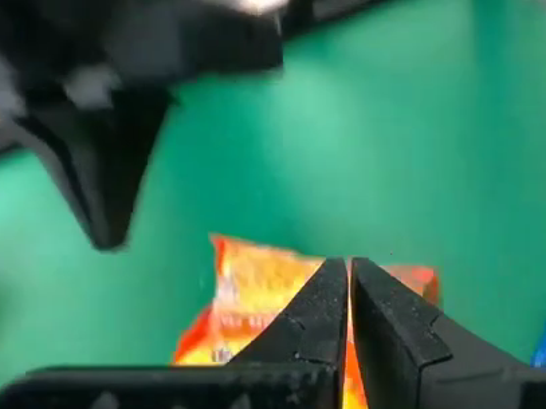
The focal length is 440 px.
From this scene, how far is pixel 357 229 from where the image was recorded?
0.29m

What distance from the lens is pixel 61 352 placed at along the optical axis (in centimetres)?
31.1

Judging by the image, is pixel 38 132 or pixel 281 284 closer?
pixel 38 132

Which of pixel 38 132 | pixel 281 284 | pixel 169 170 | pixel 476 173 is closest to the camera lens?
pixel 38 132

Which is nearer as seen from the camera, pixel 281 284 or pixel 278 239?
pixel 281 284

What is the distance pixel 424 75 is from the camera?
367 mm

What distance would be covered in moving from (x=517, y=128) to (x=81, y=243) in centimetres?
35.6

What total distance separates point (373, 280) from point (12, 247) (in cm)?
40.7

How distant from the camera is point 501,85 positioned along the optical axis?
0.33m

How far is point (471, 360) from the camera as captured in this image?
5.7cm

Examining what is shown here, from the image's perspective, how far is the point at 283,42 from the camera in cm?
47.6

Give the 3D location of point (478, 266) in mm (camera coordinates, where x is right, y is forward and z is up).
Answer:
(120, 244, -36)

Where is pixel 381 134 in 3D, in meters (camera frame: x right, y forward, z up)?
(0.087, 0.341, 0.056)

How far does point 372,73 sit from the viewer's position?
1.298 ft

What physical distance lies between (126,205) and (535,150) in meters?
0.26

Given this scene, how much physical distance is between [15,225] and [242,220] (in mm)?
238

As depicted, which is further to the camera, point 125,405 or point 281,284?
point 281,284

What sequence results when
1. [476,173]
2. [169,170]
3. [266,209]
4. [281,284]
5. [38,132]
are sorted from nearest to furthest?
[38,132], [281,284], [476,173], [266,209], [169,170]

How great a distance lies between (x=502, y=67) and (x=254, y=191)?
0.23 metres

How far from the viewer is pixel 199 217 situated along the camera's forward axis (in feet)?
1.15

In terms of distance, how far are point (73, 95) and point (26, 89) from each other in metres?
0.02

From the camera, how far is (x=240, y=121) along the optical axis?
414mm

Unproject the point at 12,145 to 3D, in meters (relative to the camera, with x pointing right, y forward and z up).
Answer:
(-0.293, 0.513, 0.067)
